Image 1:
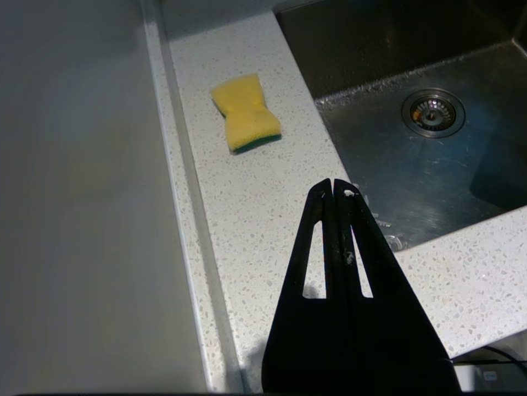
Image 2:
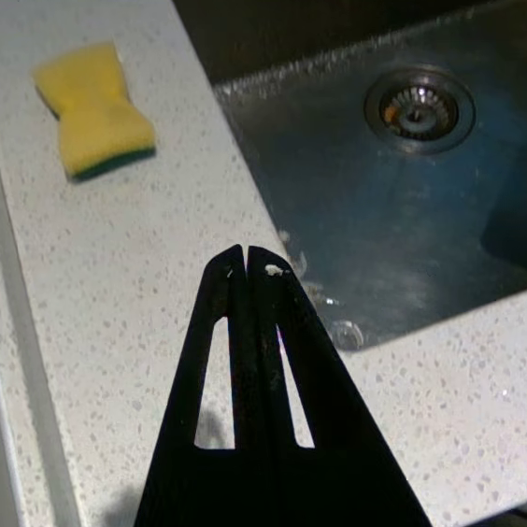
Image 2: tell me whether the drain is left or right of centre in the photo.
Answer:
right
